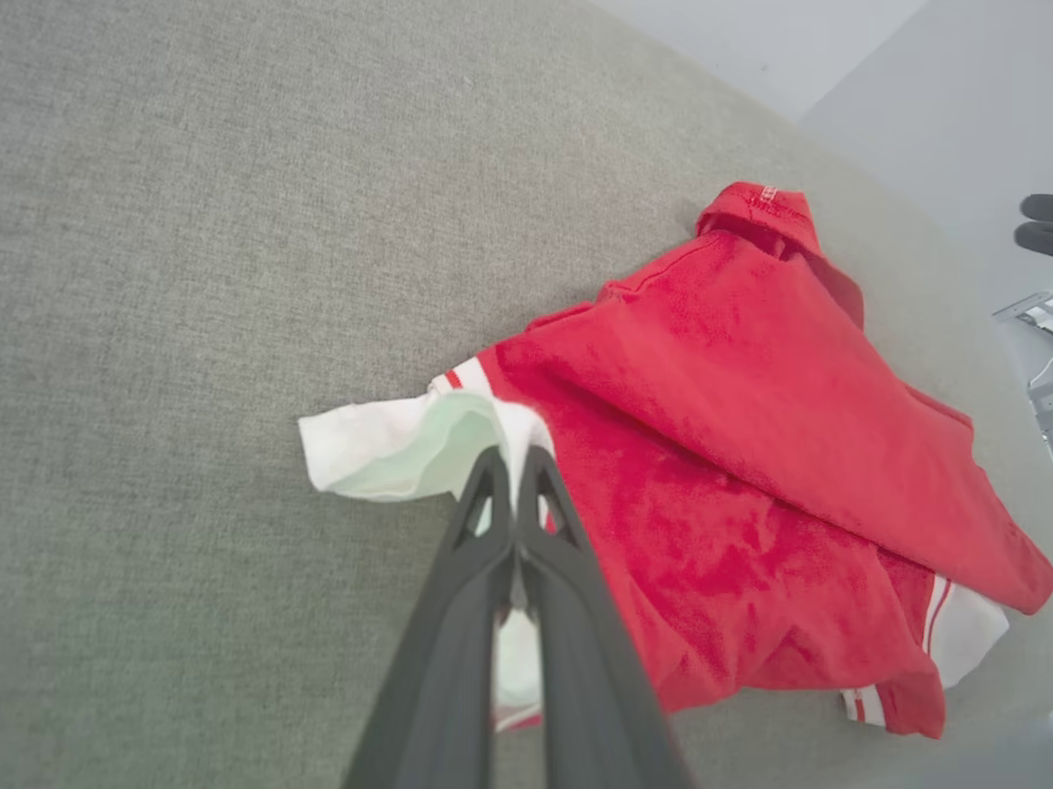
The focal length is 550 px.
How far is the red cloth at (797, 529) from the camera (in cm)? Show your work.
Physical span ≈ 24.3 cm
Endpoints: (648, 264), (911, 730)
Span in the image = √((911 - 648)² + (730 - 264)²) = 535 px
Depth = focal length × physical span / span in the image = 550 × 24.3 / 535 = 25.0 cm
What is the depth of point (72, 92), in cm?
16.9
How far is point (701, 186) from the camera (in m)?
0.30
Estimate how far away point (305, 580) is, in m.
0.16
